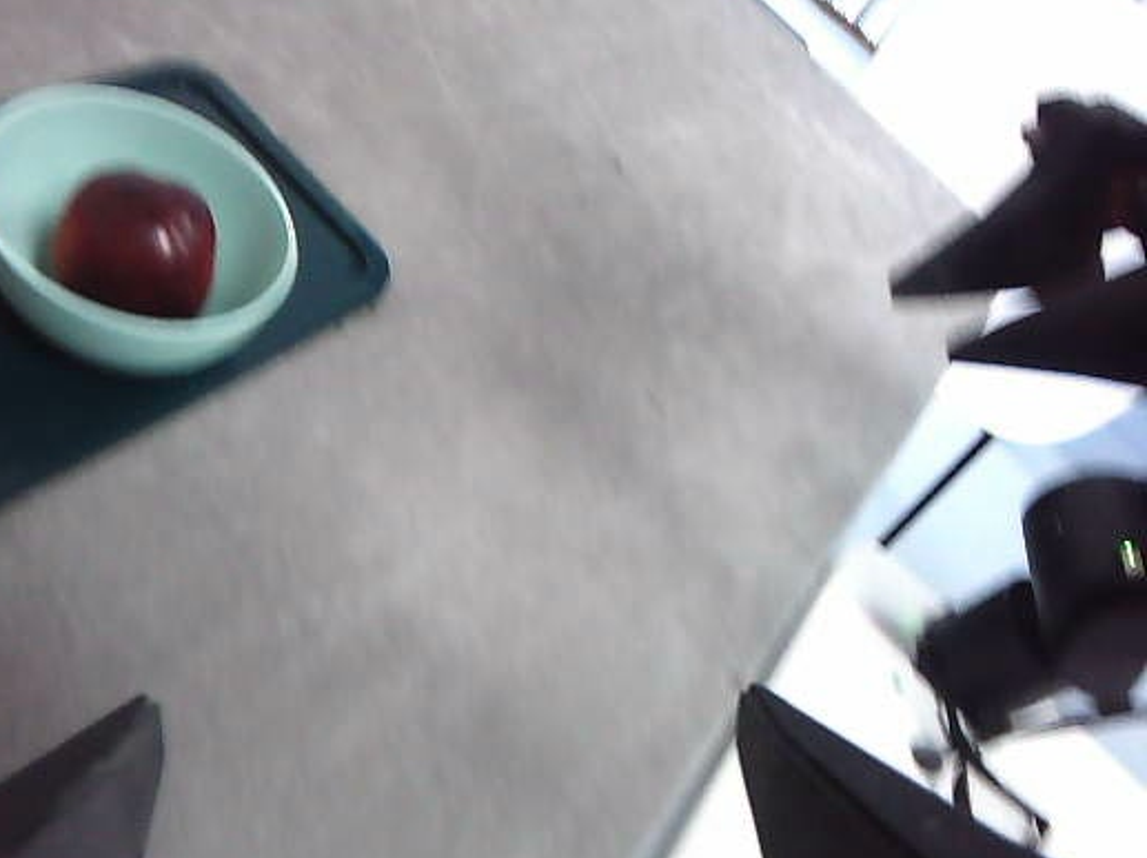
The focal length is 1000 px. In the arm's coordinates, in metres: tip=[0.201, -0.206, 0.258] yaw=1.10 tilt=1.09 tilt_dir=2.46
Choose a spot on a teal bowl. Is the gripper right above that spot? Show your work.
Teal bowl: pixel (49, 138)
Going straight down, the gripper lands: below the picture
Offset right in the picture ≈ -0.110 m
Offset up in the picture ≈ 0.306 m
Picture right, in the arm's axes = (cos(yaw), sin(yaw)) = (cos(1.10), sin(1.10)) = (0.454, 0.891)
Picture up, in the arm's axes = (-sin(yaw), cos(yaw)) = (-0.891, 0.454)
Move = offset right × picture right + offset up × picture up = -0.110 × (0.454, 0.891) + 0.306 × (-0.891, 0.454) = (-0.323, 0.041) m
Goal = tip + move = (0.201, -0.206) + (-0.323, 0.041) = (-0.122, -0.165) m
Length of the move = √((-0.323)² + 0.041²) = 0.326 m
Lined up (within 0.02 m)? 0.326 ≥ 0.02, so no
